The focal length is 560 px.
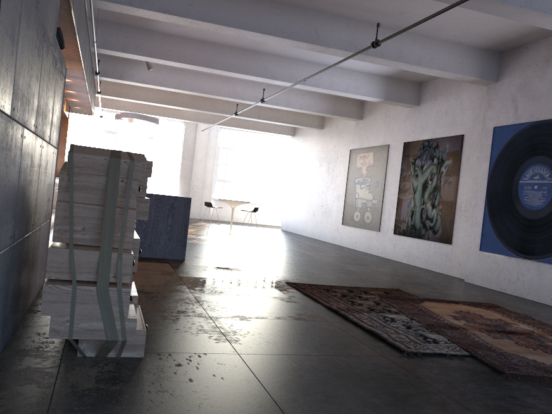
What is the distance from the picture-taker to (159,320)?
4518mm

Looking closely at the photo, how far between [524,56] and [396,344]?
6436 millimetres

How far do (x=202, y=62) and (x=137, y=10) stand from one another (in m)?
3.10

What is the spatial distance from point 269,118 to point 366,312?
12.3 meters

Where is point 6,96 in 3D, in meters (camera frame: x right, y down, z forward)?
(-1.27, -0.52, 2.68)

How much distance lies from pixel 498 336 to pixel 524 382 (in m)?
1.35

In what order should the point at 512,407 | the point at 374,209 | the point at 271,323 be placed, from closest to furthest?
the point at 512,407, the point at 271,323, the point at 374,209

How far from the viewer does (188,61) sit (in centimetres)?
1082

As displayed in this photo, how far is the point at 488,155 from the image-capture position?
9486 mm

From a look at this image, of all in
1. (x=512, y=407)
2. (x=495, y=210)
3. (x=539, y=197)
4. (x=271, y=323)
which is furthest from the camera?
(x=495, y=210)

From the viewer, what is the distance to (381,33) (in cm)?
880

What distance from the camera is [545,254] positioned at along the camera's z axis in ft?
26.3

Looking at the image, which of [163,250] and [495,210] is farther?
[495,210]

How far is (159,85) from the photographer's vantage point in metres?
13.5

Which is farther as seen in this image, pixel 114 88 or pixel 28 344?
pixel 114 88

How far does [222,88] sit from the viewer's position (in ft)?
45.8

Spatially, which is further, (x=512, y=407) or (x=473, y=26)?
(x=473, y=26)

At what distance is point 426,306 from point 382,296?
2.09 feet

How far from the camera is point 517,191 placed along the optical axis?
8.70 metres

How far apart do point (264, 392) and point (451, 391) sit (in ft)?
3.95

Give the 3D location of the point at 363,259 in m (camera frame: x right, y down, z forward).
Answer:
(1.89, 1.13, 12.07)

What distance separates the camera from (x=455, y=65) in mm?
9215

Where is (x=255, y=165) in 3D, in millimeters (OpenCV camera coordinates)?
(-851, -1720, 23327)
